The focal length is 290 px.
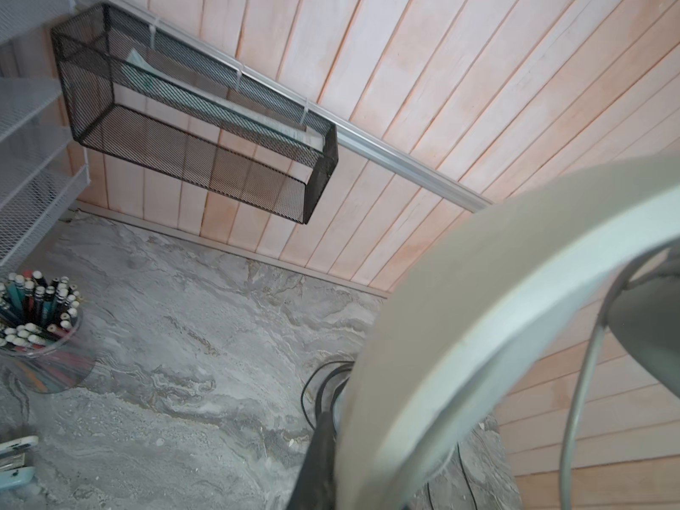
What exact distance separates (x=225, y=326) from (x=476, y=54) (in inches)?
25.86

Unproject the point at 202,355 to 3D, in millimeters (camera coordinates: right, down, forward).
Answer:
(-262, 180, 548)

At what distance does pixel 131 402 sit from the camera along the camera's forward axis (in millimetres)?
459

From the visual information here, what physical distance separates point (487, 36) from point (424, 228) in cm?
38.8

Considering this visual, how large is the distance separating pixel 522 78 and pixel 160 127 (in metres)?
0.62

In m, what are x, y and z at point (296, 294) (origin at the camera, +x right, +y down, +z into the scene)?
(-0.111, 0.095, 0.727)

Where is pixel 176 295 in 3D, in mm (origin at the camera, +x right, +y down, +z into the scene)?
(-334, 78, 589)

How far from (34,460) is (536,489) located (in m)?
1.04

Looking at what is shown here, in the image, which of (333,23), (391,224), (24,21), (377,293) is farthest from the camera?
(377,293)

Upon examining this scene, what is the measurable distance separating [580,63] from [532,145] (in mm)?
140

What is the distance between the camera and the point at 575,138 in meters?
0.58

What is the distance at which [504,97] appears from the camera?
0.53 meters

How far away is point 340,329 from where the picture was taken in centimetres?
72.9

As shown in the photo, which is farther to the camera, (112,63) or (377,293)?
(377,293)

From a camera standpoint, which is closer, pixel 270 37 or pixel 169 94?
pixel 169 94

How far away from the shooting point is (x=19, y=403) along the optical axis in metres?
0.40

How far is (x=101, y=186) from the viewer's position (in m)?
0.61

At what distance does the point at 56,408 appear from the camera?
1.370ft

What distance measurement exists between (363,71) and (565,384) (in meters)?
0.86

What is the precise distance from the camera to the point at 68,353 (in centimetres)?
39.0

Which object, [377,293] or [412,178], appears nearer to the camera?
[412,178]

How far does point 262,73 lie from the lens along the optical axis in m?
0.48

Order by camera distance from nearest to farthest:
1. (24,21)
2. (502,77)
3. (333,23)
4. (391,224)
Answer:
(24,21) → (333,23) → (502,77) → (391,224)
